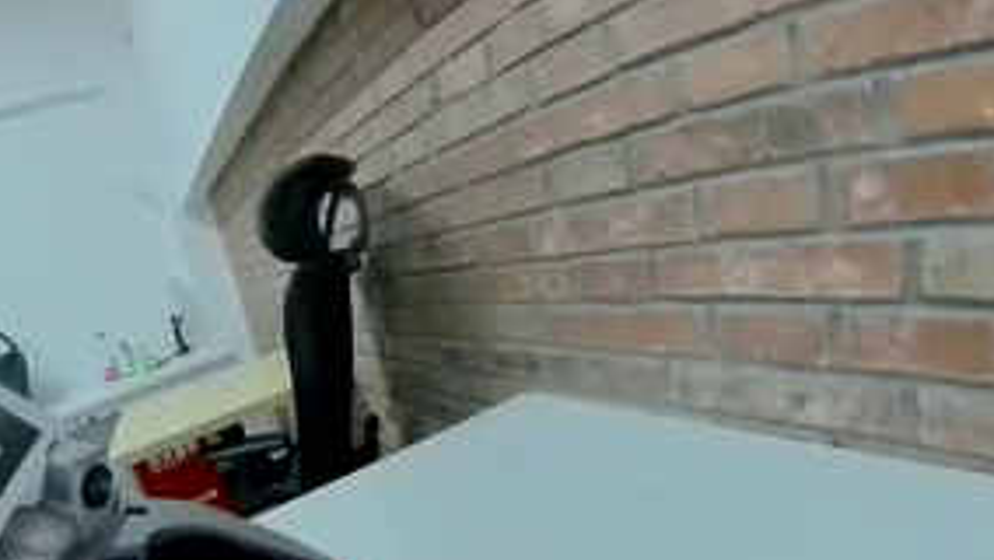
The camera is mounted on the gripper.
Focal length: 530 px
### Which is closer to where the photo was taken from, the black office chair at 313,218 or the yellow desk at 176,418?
the black office chair

